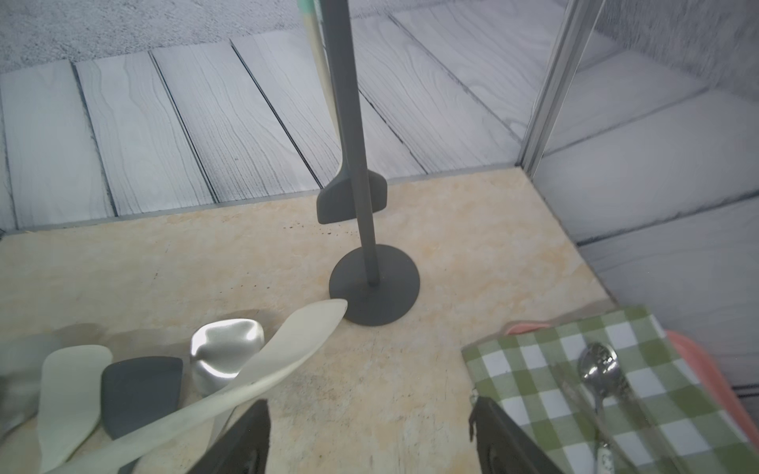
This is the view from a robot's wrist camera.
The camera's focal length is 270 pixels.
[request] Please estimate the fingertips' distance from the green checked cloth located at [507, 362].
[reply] ~26.7 centimeters
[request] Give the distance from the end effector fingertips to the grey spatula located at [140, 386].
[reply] ~36.1 centimeters
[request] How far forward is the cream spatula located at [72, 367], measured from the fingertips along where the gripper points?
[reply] ~16.6 centimeters
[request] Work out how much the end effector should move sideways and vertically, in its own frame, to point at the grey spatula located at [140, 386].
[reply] left 27.5 centimeters; down 18.1 centimeters
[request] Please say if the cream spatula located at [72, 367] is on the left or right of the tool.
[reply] left
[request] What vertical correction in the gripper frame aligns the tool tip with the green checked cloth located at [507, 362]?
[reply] down 15.4 centimeters
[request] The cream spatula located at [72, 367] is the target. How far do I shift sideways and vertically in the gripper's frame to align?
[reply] left 37.2 centimeters; down 17.4 centimeters
